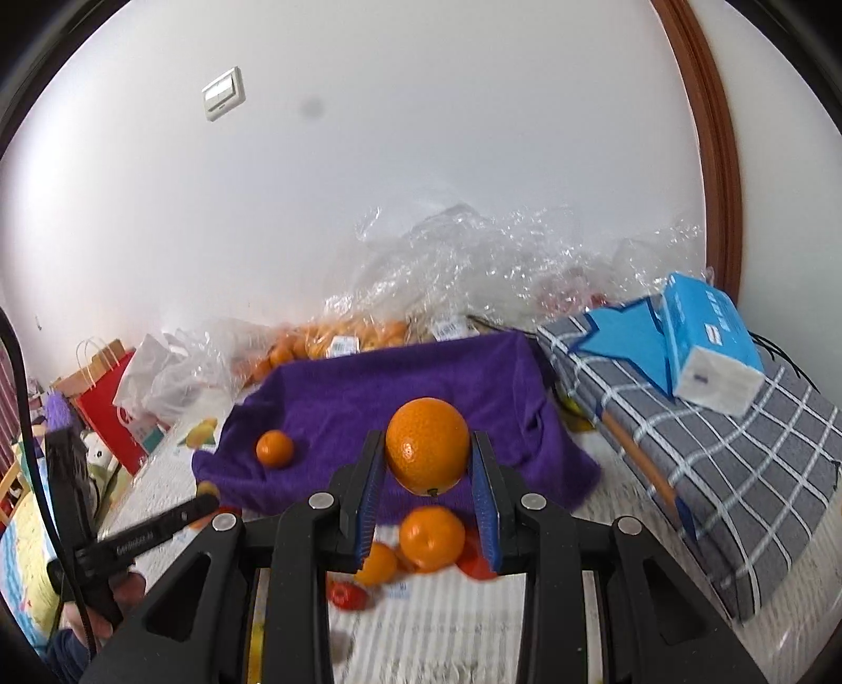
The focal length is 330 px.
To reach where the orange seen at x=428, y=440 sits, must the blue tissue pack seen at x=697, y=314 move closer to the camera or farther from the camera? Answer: Closer.
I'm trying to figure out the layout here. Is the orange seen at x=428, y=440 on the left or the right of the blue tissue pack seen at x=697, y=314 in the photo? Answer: Left.
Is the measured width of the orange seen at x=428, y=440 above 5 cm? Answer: No.
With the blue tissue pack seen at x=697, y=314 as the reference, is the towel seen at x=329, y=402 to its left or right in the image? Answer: Left.
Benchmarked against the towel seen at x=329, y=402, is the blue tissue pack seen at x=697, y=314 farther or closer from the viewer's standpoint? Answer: Closer.
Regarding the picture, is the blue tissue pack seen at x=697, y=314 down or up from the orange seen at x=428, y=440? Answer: Up.
